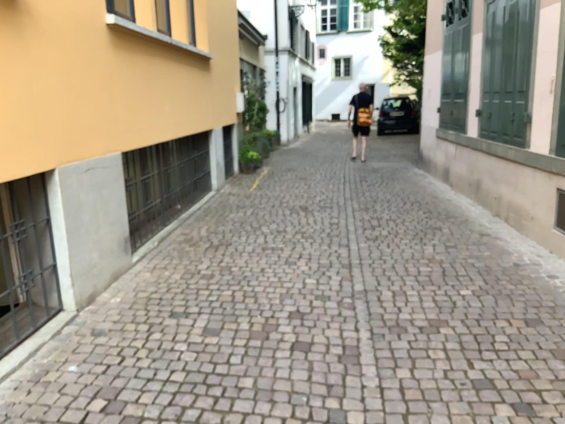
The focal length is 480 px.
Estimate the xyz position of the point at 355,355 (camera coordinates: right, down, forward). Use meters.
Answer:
(0.46, 0.85, 2.81)

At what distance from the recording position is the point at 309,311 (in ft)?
11.1

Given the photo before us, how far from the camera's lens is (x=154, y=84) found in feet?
15.9

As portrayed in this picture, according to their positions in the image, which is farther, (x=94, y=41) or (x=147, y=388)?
(x=94, y=41)

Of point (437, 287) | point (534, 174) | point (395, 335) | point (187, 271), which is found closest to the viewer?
point (395, 335)

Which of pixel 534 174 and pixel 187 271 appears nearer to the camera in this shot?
pixel 187 271

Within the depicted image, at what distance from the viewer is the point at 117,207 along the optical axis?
3.93 meters

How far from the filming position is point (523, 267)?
4.07m

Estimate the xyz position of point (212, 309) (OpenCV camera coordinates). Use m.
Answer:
(-0.47, 0.69, 3.41)

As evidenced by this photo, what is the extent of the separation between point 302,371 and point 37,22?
2.59m

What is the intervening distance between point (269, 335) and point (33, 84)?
2.10m

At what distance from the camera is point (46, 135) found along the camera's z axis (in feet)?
9.68

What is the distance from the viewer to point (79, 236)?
3355mm

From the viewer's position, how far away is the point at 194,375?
8.54ft

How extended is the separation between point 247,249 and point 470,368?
8.34 feet

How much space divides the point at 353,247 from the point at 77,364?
9.29ft

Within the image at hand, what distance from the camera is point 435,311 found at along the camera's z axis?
10.8ft

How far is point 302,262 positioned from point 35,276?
218cm

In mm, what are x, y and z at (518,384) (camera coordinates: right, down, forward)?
(1247, 890, 2461)

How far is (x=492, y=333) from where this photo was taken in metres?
2.96

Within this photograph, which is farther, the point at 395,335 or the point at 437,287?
the point at 437,287

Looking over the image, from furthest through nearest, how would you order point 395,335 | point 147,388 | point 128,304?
point 128,304
point 395,335
point 147,388

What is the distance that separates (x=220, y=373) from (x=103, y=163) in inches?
76.4
